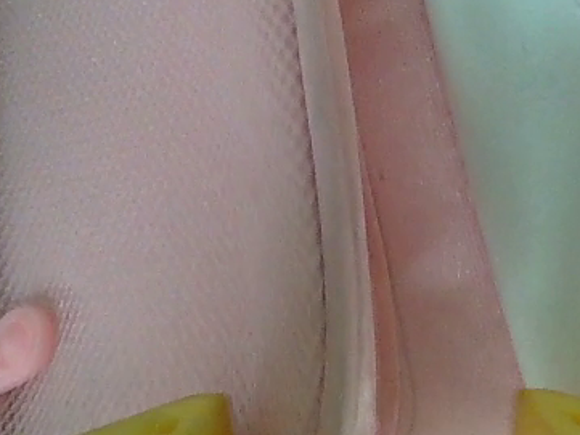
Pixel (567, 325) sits 9 centimeters from the camera.
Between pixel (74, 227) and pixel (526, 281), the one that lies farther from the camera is pixel (74, 227).
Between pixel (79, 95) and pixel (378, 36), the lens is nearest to pixel (378, 36).
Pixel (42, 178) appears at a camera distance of 13 centimeters.
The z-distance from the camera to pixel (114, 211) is 13 centimeters.
